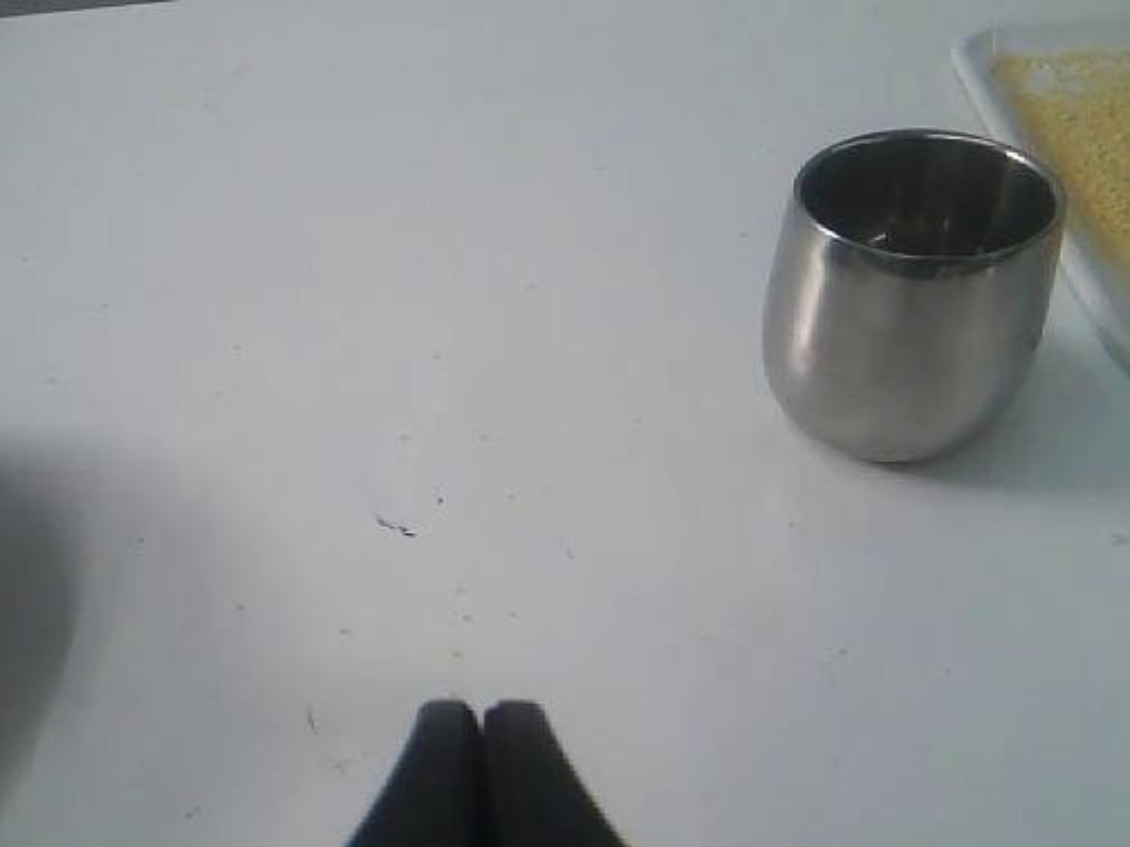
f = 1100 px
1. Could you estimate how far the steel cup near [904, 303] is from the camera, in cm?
28
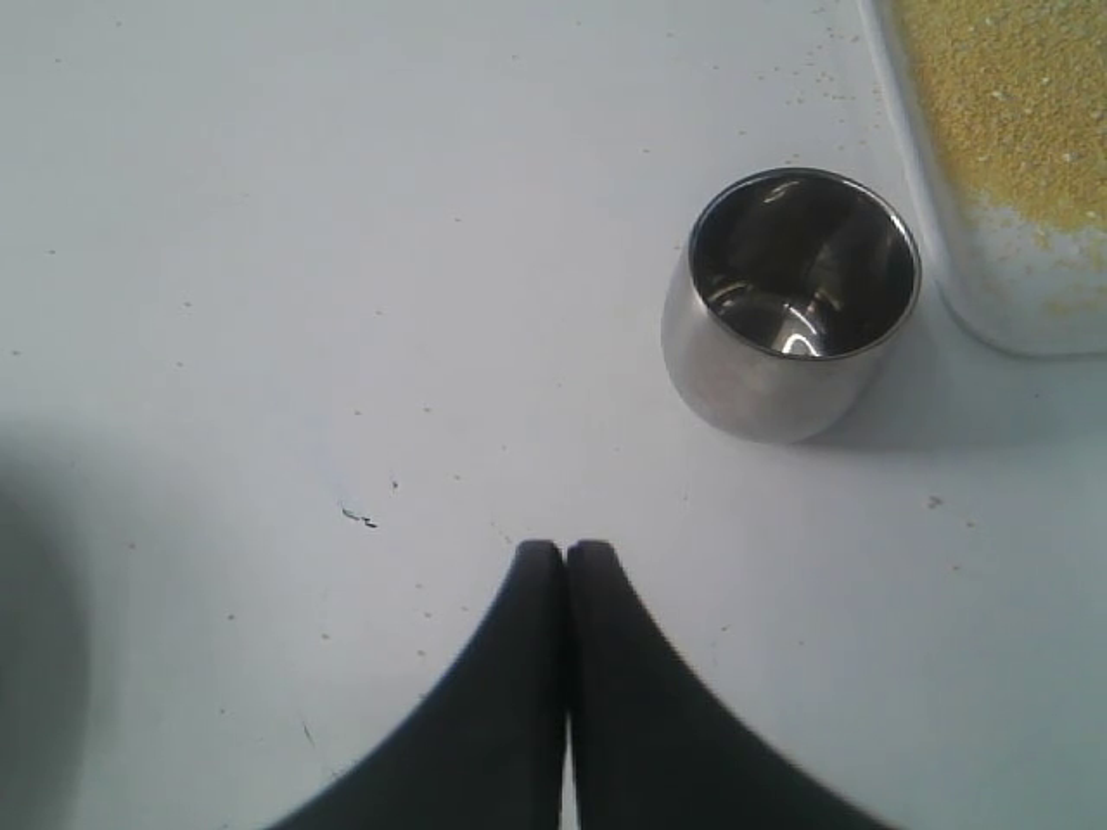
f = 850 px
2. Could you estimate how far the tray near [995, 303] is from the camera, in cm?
33
